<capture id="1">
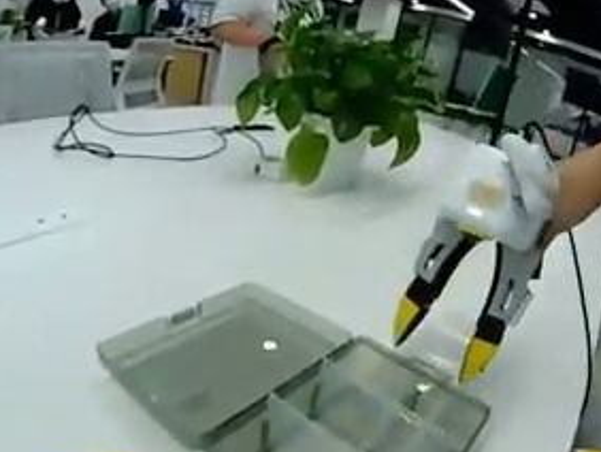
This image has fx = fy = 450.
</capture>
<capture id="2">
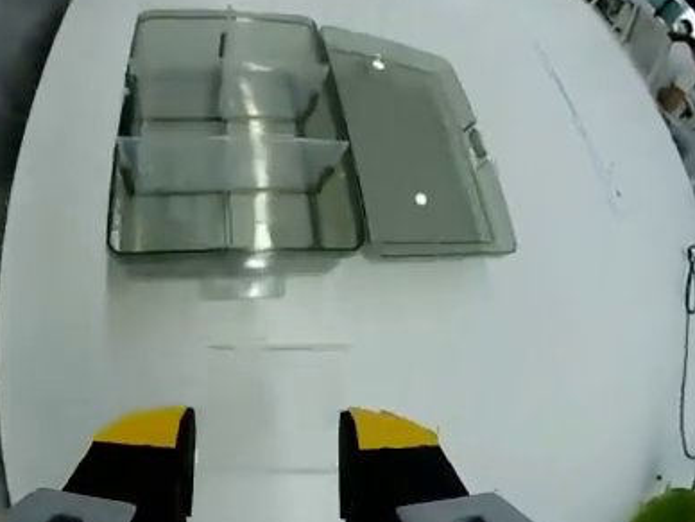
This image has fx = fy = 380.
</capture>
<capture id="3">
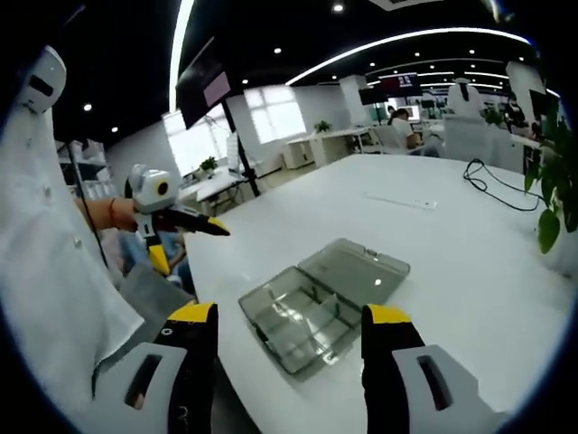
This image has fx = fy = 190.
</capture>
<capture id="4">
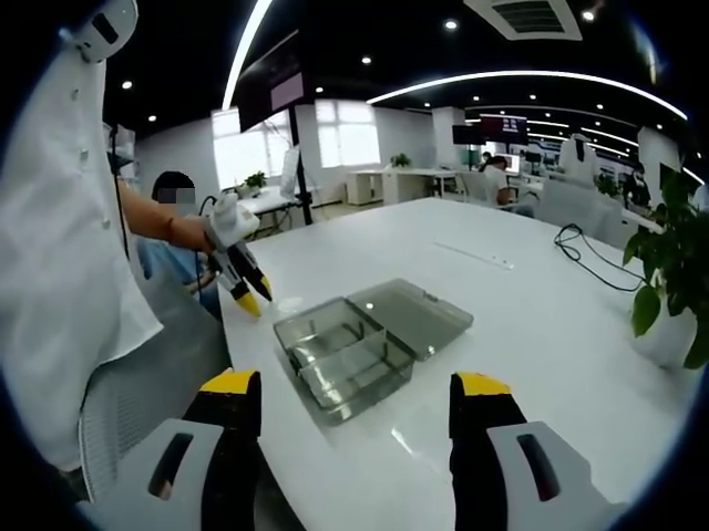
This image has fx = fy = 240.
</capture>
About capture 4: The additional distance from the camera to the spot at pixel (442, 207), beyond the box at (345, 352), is 82.1 cm.
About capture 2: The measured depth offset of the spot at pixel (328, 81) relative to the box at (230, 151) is 3.8 cm.
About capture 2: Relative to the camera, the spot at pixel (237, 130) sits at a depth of 21.9 cm.
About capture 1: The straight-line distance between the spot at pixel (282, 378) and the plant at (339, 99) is 49.6 cm.
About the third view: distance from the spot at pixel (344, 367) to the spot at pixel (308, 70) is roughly 582.3 cm
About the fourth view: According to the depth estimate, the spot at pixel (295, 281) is 51.4 cm from the camera.
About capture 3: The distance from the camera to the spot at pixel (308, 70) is 405.1 cm.
